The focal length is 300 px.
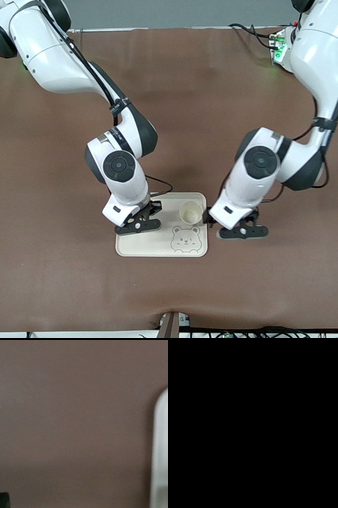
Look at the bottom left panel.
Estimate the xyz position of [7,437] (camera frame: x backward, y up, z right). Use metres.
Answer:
(-0.302, -0.012, -0.073)

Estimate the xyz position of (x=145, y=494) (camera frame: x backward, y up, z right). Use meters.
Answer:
(-0.298, -0.070, 0.062)

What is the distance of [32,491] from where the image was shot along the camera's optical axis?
303 millimetres

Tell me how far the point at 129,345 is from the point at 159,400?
0.063 metres

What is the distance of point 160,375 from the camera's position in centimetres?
29.2

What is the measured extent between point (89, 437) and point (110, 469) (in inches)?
1.49

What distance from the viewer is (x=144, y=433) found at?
0.296 metres

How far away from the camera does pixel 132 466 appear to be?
298 millimetres

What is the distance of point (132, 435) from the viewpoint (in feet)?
0.972

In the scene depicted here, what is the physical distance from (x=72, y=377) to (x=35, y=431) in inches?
2.50

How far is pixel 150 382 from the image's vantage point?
0.961 feet

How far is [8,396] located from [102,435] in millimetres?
99

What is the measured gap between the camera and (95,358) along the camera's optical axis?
29.4 centimetres

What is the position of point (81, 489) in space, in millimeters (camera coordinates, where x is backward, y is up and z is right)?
(-301, -64, -1)

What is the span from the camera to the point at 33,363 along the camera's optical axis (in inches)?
11.71

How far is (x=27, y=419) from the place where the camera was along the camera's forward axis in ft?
0.985

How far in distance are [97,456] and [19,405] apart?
0.091 metres

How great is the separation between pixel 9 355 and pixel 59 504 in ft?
0.504
